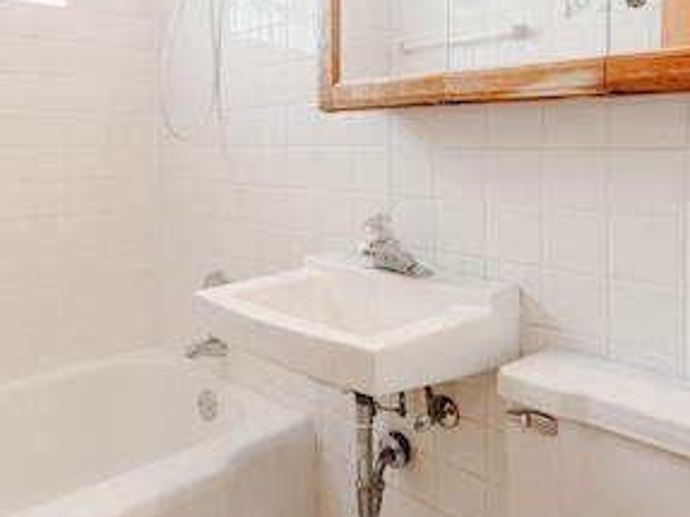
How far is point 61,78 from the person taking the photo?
1821 millimetres

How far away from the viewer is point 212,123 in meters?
1.91

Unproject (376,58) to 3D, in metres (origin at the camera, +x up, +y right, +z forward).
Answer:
(0.46, 0.06, 1.41)

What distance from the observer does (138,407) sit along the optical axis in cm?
209

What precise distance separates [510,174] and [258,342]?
0.60 meters

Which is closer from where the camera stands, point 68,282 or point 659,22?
point 659,22

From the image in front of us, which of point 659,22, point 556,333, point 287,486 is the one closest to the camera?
point 659,22

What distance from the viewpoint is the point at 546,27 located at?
1.15 metres

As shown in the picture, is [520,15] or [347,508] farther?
[347,508]

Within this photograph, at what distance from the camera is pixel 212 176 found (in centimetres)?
194

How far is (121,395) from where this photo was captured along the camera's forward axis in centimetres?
206

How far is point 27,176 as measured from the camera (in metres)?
1.80

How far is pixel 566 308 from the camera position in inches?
50.3

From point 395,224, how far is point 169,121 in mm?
984

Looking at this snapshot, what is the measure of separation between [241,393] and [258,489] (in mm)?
344

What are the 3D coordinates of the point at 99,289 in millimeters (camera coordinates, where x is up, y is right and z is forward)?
(-103, -843, 2045)

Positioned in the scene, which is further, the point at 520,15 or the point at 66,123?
the point at 66,123

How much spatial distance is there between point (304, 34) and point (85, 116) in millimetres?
823

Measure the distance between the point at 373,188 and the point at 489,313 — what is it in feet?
1.43

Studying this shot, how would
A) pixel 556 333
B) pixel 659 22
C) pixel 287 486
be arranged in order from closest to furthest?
pixel 659 22, pixel 556 333, pixel 287 486

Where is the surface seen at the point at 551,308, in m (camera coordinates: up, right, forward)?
(-0.08, 0.37, 1.30)

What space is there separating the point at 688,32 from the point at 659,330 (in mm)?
485

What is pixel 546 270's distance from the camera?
1.29m
